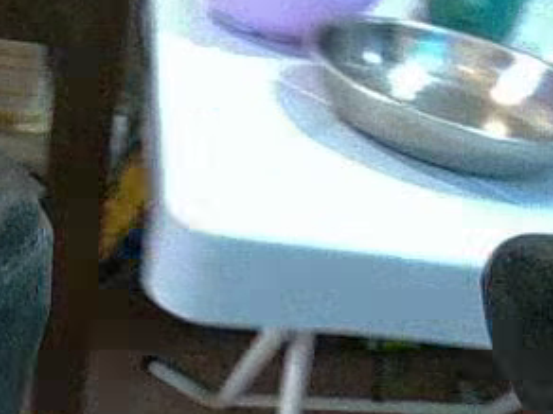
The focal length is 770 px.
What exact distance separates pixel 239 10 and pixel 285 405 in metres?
0.49

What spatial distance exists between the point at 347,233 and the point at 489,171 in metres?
0.10

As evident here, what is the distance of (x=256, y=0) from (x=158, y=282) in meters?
0.21

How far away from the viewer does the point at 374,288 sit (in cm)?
29.5

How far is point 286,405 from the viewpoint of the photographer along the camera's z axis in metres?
0.83

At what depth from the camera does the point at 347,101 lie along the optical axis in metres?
0.38

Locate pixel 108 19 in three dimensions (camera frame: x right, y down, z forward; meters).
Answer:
(-0.147, -0.164, 0.667)

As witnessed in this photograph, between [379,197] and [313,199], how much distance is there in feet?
0.10

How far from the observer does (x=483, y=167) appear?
0.36 m

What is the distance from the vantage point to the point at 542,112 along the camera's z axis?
16.80 inches

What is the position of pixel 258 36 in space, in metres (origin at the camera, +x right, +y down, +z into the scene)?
(-0.011, -0.104, 0.471)

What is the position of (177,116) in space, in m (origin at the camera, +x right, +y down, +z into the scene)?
(-0.047, -0.043, 0.362)

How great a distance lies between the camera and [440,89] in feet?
1.44

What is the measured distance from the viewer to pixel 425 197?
1.074 ft

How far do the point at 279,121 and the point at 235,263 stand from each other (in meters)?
0.10

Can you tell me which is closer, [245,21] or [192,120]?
[192,120]

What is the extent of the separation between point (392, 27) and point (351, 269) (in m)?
0.22

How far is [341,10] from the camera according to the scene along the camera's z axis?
0.46m

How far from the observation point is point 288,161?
329 millimetres

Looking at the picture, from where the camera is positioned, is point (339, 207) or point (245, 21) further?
point (245, 21)
